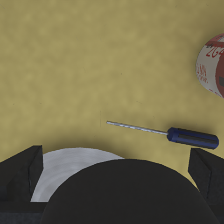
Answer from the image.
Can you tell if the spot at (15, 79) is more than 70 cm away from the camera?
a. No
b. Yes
a.

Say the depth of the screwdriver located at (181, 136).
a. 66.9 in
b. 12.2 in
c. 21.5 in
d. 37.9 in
b.

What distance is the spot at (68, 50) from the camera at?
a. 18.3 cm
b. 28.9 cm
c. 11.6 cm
b.

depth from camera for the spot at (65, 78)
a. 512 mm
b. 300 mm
b.

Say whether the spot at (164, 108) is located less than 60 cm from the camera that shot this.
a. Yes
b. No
a.

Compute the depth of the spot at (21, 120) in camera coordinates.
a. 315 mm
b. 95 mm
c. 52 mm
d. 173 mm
a.

